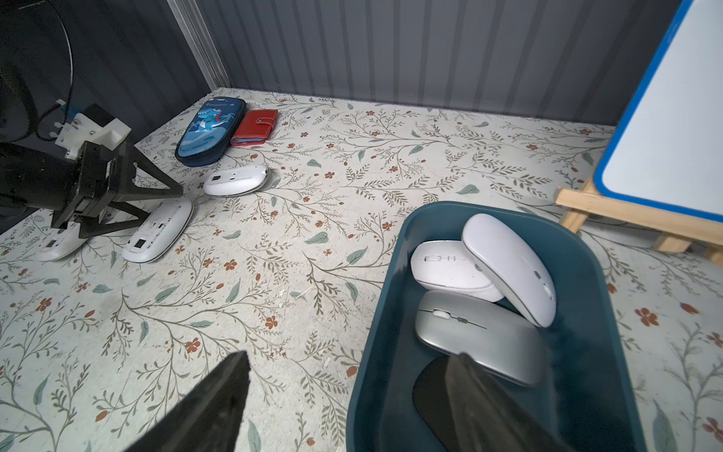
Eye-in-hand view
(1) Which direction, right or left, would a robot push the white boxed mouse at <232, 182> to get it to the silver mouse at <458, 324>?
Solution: right
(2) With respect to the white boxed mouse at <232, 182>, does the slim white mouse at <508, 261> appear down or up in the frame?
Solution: down
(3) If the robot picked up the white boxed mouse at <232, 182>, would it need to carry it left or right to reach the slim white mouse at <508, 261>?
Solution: right
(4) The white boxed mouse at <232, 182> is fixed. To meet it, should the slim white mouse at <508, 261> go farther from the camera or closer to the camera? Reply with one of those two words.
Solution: farther
